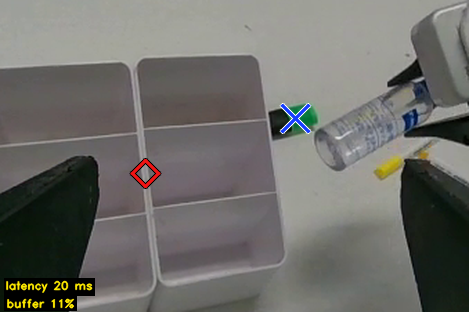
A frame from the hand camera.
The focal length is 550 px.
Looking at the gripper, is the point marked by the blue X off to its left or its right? Right, that's it.
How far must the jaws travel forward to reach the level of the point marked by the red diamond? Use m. About 0.118m.
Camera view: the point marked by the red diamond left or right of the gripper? For the point marked by the red diamond, it's left.
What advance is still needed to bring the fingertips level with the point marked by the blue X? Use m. 0.259m.
